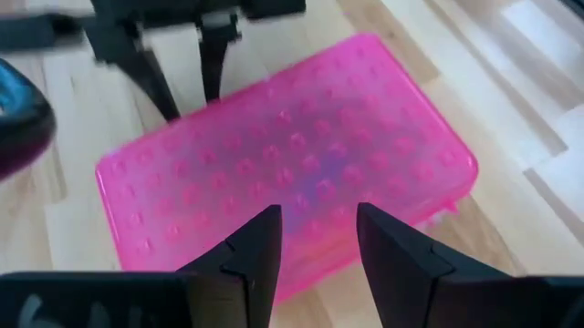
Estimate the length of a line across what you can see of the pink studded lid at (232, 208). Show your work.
Physical size ≈ 19.8 cm
Endpoints: (121, 262), (435, 111)
Size in the image = √((435 - 121)² + (262 - 111)²) = 348 px
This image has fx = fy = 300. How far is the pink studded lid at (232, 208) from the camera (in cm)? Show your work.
Distance from the camera = focal length · physical size / size in the image = 300 · 19.8 / 348 = 17.1 cm
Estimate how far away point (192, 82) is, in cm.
27.8
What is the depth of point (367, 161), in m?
0.167
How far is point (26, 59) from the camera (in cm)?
30.5
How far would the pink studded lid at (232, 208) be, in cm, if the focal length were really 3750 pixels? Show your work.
Distance from the camera = focal length · physical size / size in the image = 3750 · 19.8 / 348 = 213.4 cm
